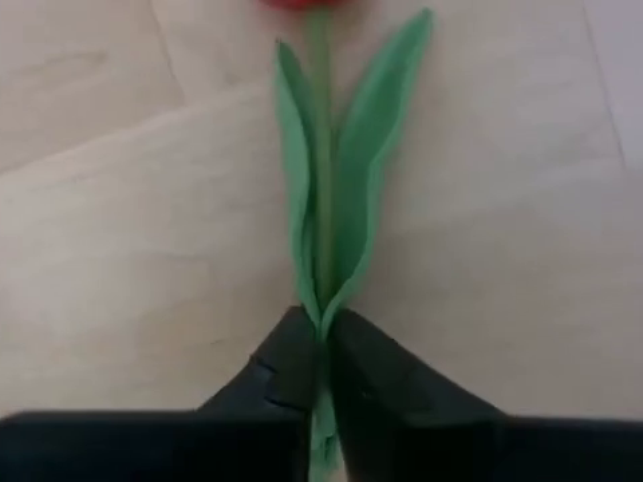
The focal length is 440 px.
The spot at pixel (126, 234) lies at roughly 0.099 m from the camera.
The spot at pixel (533, 228) lies at roughly 0.099 m from the camera.
The spot at pixel (43, 238) lies at roughly 0.099 m from the camera.
The spot at pixel (111, 387) lies at roughly 0.102 m from the camera.
The spot at pixel (425, 189) lies at roughly 0.099 m from the camera.
